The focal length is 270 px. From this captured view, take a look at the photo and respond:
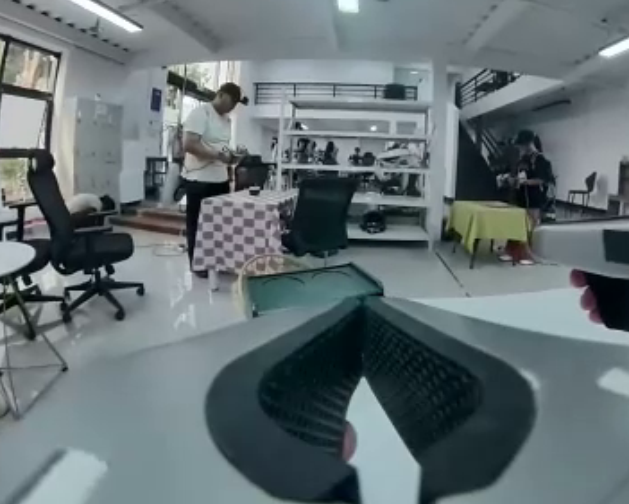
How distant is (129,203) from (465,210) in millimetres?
5029

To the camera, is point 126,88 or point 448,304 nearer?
point 448,304

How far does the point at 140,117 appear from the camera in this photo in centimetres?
410.7

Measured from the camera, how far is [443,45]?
2.723m

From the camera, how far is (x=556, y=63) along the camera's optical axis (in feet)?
8.016

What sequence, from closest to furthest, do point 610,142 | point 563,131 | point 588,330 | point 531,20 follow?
point 588,330 < point 531,20 < point 610,142 < point 563,131

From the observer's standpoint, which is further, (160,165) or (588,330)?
(160,165)

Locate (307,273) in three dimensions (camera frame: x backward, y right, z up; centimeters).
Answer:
(-60.4, -1.6, -4.7)

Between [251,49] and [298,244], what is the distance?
323.4 centimetres

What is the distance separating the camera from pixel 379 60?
3016 mm

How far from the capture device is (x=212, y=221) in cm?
209.6

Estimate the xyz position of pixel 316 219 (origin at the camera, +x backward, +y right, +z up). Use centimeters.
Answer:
(-203.2, 0.9, 23.7)

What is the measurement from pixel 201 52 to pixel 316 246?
3675 mm

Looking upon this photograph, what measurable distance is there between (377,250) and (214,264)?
1936 mm

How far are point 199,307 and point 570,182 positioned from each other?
6.735 m

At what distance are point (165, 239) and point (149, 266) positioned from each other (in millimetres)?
890

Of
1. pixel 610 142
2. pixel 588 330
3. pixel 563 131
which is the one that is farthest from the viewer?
pixel 563 131

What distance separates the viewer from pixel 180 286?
2.359 m

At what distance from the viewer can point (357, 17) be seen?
93.14 inches

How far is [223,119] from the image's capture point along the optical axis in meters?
2.189

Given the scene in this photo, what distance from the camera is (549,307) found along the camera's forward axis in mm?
498

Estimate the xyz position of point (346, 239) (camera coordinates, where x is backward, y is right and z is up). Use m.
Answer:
(-2.236, 0.260, 0.098)

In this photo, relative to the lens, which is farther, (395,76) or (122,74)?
(395,76)
